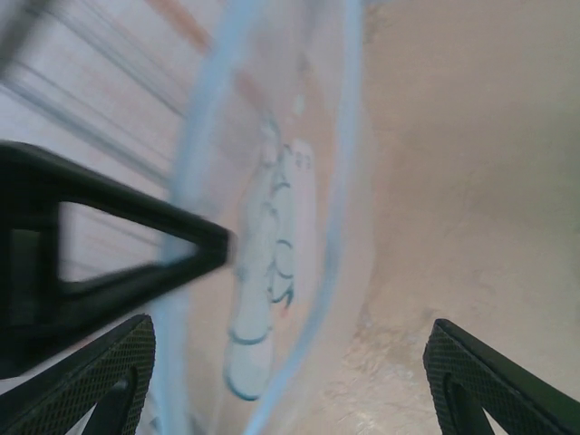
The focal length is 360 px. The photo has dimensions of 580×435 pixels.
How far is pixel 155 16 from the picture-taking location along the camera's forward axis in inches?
20.59

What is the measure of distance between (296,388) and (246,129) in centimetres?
47.5

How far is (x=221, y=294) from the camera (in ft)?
1.760

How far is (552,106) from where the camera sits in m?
0.373

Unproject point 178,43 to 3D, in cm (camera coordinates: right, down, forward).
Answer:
(-17.1, -26.9, 55.6)

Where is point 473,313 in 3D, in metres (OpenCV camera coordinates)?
(0.174, 0.092, 0.333)

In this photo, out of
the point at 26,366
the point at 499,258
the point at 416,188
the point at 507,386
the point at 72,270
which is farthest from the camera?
the point at 72,270

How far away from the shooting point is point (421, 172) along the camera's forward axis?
42.8cm

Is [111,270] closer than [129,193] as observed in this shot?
No

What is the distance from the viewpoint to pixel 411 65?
0.512m

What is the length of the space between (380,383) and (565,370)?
0.154 m

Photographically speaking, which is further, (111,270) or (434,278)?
(111,270)

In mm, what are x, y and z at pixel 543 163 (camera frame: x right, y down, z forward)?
(255, -52, 353)

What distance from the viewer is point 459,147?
1.357 ft

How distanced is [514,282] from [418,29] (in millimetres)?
405

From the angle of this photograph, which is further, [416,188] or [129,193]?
[416,188]

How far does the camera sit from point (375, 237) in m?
0.427

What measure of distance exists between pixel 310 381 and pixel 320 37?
0.611m

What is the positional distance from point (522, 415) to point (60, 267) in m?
0.126

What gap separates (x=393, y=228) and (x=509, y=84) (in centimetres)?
21.4

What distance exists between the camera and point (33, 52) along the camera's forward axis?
1.452ft

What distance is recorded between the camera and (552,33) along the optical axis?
40.8 centimetres

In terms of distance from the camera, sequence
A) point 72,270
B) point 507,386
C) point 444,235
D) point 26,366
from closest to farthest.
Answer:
point 507,386 < point 26,366 < point 444,235 < point 72,270
